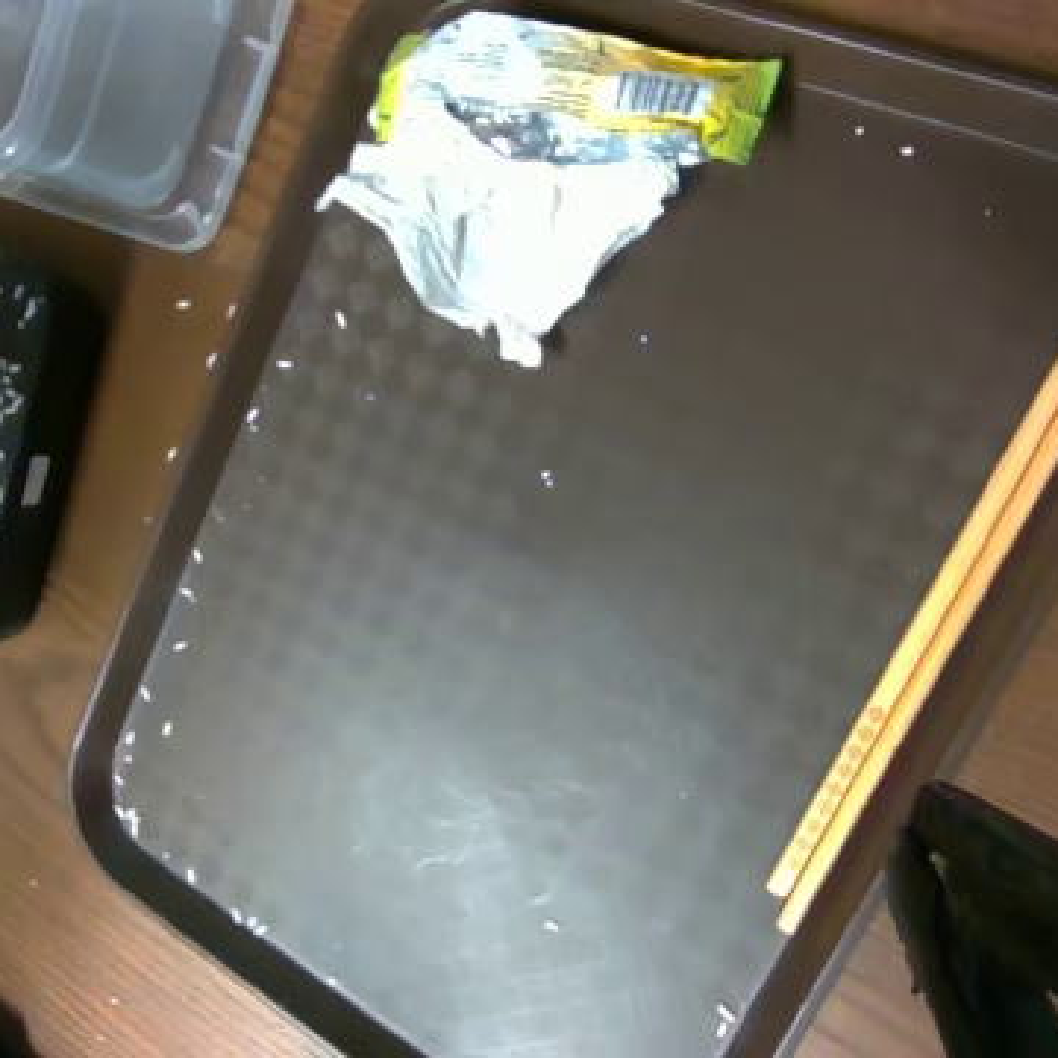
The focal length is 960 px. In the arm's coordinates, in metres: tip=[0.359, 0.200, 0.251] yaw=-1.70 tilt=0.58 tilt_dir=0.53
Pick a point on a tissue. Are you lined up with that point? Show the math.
Tissue: pixel (506, 218)
Spot straight below the gripper: (689, 639)
Error right in the picture ≈ -0.058 m
Error up in the picture ≈ 0.147 m
Picture right, in the arm's axes = (cos(yaw), sin(yaw)) = (cos(-1.70), sin(-1.70)) = (-0.129, -0.992)
Picture up, in the arm's axes = (-sin(yaw), cos(yaw)) = (0.992, -0.129)
Move = error right × picture right + error up × picture up = -0.058 × (-0.129, -0.992) + 0.147 × (0.992, -0.129) = (0.153, 0.039) m
New position = tip + move = (0.359, 0.200) + (0.153, 0.039) = (0.512, 0.239) m
Length of the move = √(0.153² + 0.039²) = 0.158 m
Lined up (within 0.02 m)? 0.158 ≥ 0.02, so no
